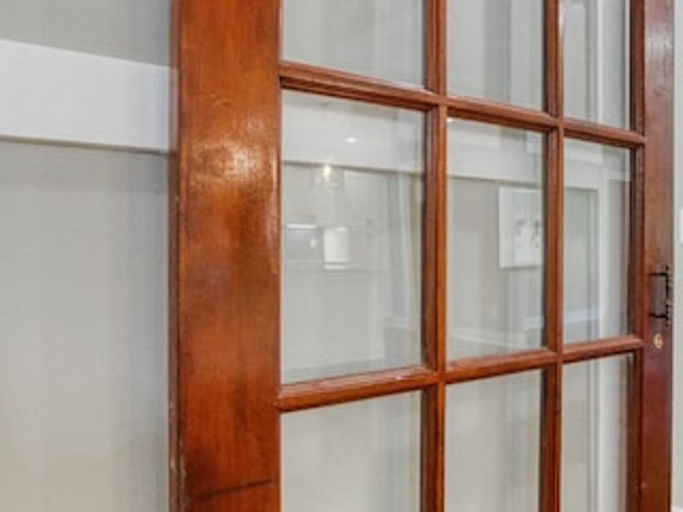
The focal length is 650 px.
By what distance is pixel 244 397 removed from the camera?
2.32 feet

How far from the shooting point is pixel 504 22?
0.98 metres

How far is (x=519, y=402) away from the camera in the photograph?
992 millimetres

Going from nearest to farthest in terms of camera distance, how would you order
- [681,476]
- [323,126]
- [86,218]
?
[86,218] < [323,126] < [681,476]

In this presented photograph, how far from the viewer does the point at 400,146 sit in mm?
865

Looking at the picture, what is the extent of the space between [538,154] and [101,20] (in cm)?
63

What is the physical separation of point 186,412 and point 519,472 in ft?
1.86

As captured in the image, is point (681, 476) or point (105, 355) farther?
point (681, 476)

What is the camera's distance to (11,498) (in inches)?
25.9

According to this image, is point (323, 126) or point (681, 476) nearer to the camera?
point (323, 126)

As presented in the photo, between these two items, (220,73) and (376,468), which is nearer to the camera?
(220,73)

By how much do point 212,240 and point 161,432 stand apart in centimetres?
21

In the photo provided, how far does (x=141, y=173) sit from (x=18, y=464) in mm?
304

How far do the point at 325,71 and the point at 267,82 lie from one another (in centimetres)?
9

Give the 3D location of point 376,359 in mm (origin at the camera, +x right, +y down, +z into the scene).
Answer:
(49, 135, 851)

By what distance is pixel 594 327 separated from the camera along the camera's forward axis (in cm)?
108

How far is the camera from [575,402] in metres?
1.08

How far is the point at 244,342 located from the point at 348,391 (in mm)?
154

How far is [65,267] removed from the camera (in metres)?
0.68

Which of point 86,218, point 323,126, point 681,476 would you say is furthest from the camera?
point 681,476

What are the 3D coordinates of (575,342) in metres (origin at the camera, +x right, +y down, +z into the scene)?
(0.39, 0.14, 1.04)

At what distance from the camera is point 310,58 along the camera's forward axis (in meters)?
0.80

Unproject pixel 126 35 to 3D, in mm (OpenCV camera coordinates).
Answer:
(-217, -229, 712)
